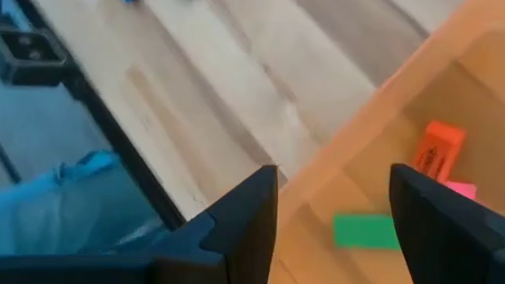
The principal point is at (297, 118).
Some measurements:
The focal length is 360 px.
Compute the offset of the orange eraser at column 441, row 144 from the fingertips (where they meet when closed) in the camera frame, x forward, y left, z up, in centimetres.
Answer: (8.9, -6.6, 0.4)
